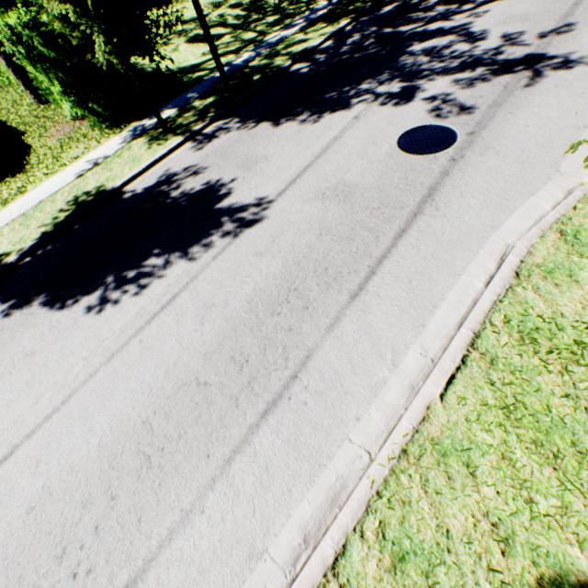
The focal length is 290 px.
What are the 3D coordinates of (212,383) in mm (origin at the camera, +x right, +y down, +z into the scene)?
(-1130, 1245, 4086)

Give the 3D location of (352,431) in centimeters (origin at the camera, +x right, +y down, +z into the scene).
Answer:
(66, 156, 334)

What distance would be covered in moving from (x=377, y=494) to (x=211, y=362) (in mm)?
2635

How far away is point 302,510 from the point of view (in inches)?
120

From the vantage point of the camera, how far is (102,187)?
26.8ft

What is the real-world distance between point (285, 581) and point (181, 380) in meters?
2.57

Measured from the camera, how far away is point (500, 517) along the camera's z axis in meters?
2.55

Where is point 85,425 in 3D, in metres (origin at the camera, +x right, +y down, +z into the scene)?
(-2.96, 1.88, 4.18)

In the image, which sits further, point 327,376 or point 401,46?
point 401,46

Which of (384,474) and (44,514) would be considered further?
(44,514)

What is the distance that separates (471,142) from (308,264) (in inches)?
159

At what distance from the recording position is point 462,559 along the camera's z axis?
2.48 m

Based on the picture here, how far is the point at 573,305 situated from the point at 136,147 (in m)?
11.1

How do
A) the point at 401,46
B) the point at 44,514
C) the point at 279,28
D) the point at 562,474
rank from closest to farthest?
the point at 562,474 < the point at 44,514 < the point at 401,46 < the point at 279,28

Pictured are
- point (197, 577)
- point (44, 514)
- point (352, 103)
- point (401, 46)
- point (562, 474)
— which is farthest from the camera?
point (401, 46)

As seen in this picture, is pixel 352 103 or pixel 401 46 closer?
pixel 352 103

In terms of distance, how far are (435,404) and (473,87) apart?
7.31 metres

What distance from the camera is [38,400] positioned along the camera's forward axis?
4648 millimetres

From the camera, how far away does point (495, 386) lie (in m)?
3.15

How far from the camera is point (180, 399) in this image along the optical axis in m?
4.07

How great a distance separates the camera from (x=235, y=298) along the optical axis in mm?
4859

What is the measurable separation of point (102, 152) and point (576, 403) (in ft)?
41.7

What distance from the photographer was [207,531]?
3131 millimetres
